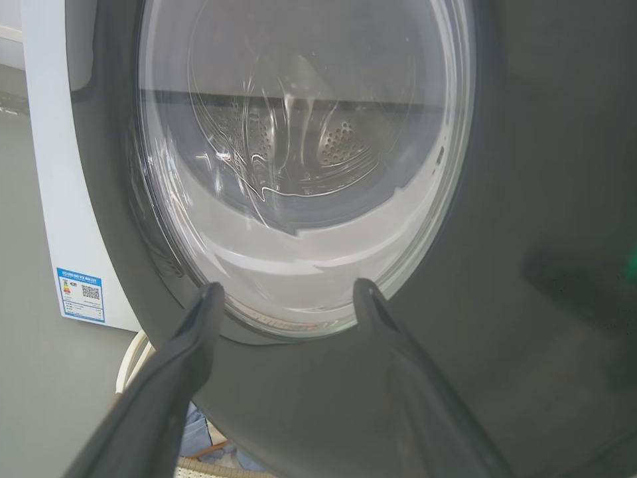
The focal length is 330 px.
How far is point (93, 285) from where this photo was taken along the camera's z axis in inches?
18.53

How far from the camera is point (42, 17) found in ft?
0.945

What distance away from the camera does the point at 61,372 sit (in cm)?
46.6

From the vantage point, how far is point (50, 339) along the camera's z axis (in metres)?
0.495

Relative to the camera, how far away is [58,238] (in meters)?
0.421

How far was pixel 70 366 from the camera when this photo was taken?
18.79 inches

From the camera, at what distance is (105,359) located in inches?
19.85

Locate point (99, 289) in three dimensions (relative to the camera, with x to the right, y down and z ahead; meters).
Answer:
(-0.332, 0.076, 0.476)

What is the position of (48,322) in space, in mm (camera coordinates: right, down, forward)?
(-450, 140, 514)

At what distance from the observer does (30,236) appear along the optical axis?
2.058 feet

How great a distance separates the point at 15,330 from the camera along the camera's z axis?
48.4cm
